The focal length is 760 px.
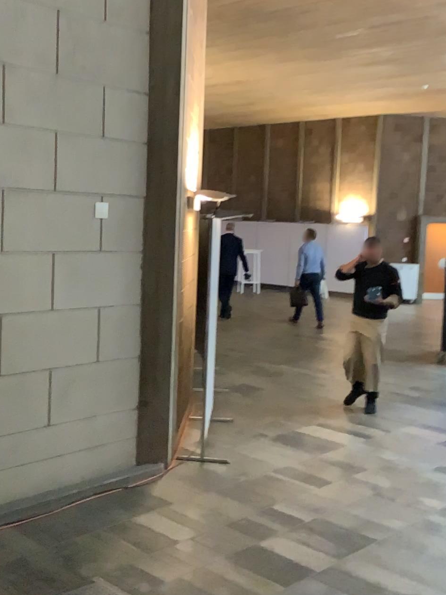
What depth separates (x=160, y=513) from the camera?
4853 millimetres

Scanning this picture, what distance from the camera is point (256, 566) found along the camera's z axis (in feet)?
13.8

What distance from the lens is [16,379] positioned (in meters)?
4.85

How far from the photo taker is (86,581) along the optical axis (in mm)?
3955

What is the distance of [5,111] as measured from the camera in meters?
4.62

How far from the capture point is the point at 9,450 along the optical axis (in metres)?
4.86

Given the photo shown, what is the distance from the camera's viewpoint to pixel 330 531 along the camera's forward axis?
4703mm
